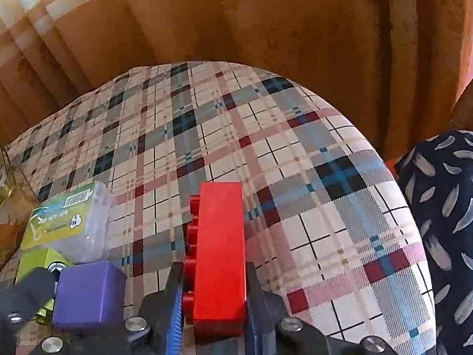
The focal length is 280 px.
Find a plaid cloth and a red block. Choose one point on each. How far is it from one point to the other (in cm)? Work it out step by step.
Plaid cloth: pixel (331, 233), depth ~ 11.9 cm
Red block: pixel (215, 305), depth ~ 9.3 cm
Offset in the image plane ~ 5.8 cm
Depth offset = 11.9 - 9.3 = 2.6 cm
Straight-line distance = sqrt(offset in the image plane**2 + depth offset**2) = sqrt(5.8**2 + 2.6**2) = 6.4 cm
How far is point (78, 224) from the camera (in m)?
0.159
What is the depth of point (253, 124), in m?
0.185
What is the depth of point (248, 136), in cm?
18.0
